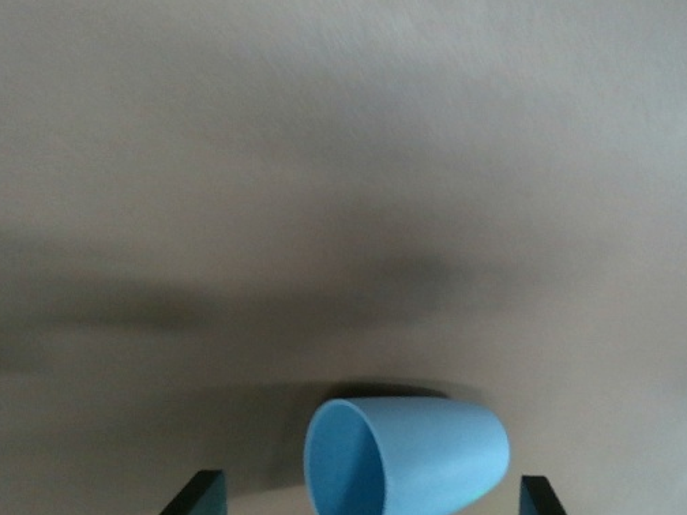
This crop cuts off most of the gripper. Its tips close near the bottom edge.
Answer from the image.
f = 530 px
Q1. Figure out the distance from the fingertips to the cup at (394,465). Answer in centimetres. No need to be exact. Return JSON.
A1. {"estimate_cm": 9}

